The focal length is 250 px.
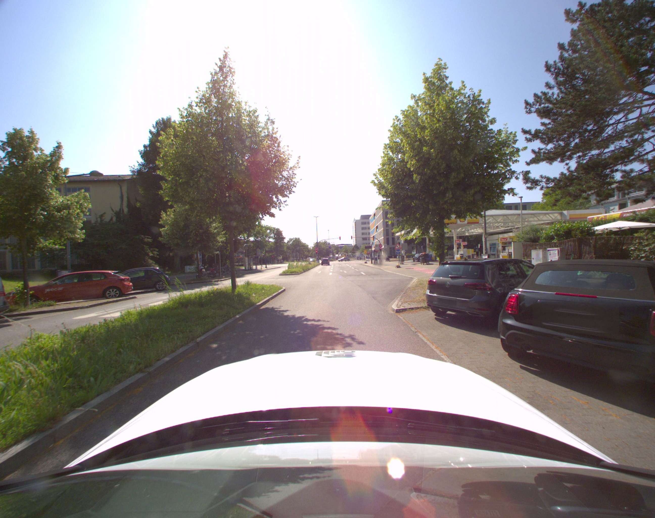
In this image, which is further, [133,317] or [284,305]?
[284,305]

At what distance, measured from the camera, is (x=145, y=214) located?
29826 mm

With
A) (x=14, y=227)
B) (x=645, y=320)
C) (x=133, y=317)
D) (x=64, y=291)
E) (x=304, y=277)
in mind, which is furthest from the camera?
(x=304, y=277)

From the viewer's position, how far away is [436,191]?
780 cm

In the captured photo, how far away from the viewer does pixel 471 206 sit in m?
8.18

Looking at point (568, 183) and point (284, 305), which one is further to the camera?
point (568, 183)

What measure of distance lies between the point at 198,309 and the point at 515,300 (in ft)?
21.8

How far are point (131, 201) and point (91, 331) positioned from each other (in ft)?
122

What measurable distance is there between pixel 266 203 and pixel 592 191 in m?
12.9

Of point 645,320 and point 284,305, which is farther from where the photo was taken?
point 284,305

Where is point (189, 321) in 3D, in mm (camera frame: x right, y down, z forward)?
(-3050, 1351, 5240)

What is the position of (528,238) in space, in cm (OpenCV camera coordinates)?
(1442, -141, 1802)

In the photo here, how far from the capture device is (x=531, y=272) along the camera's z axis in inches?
140

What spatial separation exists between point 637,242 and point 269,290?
17.5 meters

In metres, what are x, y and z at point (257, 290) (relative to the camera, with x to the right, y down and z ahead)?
(-3.02, 1.31, 9.96)

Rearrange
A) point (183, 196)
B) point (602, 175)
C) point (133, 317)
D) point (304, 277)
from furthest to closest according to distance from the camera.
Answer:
1. point (304, 277)
2. point (602, 175)
3. point (183, 196)
4. point (133, 317)

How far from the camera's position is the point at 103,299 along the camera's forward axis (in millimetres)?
10837

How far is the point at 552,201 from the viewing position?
11.7 meters

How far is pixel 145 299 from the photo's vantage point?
35.8 ft

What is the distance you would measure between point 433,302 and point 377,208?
610cm

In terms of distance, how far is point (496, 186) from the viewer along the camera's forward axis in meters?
7.77

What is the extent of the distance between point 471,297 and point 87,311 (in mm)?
11807

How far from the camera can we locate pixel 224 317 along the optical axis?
5.67 m
